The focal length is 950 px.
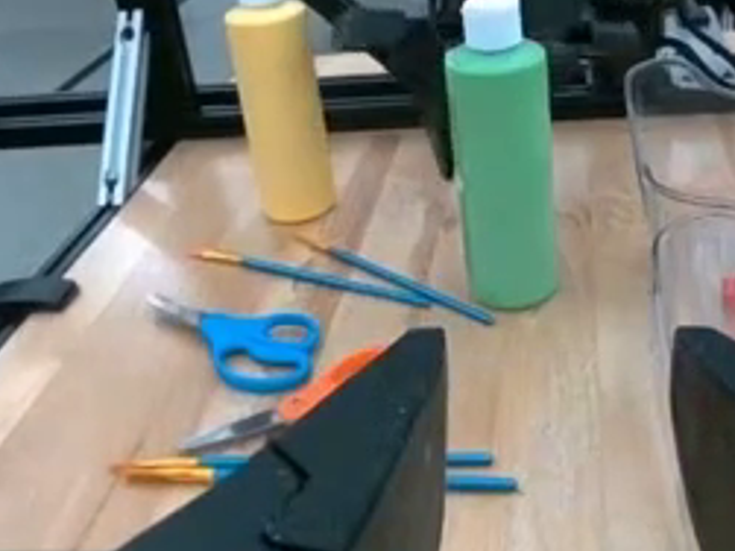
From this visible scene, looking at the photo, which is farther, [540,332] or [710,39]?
[710,39]

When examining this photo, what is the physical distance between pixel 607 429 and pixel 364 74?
1.526 feet

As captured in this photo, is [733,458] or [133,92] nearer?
[733,458]

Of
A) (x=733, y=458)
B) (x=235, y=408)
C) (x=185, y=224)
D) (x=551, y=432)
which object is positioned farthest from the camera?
(x=185, y=224)

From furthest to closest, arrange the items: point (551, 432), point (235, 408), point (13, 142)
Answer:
point (13, 142) → point (235, 408) → point (551, 432)

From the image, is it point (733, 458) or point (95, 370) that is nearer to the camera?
point (733, 458)

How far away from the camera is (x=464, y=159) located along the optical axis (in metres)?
0.47

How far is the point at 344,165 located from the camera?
687mm

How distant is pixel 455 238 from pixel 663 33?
0.25 meters

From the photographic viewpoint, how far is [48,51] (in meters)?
3.47

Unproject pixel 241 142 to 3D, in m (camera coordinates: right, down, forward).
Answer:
(-0.097, -0.105, 0.751)

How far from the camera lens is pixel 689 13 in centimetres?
68.8

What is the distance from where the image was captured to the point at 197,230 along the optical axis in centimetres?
63.4

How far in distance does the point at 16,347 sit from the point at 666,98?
46.4 centimetres

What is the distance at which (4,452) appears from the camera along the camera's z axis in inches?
18.33

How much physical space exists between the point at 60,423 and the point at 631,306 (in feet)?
0.95

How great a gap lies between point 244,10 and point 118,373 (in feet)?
0.72

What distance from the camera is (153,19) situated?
28.23 inches

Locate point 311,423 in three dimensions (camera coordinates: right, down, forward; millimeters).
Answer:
(-4, 12, 81)

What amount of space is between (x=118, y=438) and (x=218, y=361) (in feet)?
0.20

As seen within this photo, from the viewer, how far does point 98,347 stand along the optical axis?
0.53m

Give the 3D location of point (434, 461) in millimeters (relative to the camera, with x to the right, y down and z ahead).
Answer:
(7, 18, 93)

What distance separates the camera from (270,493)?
0.225 feet
